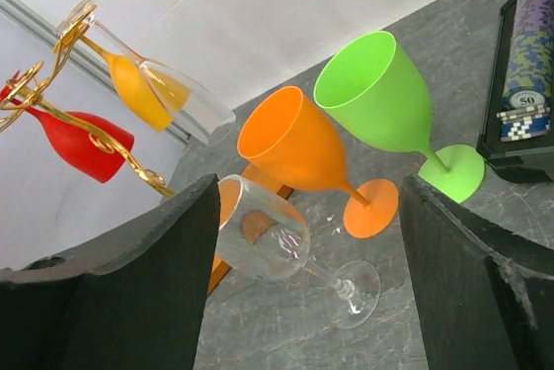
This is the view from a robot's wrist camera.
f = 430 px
Query: Under 40 centimetres from my fingertips to the orange cup seen at (288, 141)? (yes/no)
Result: yes
Query: To grab the green cup seen at (369, 90), do I steer left or right?
Result: right
Query: By how much should the gripper move forward to bring its tips level with the green cup seen at (369, 90)? Round it.
Result: ~14 centimetres
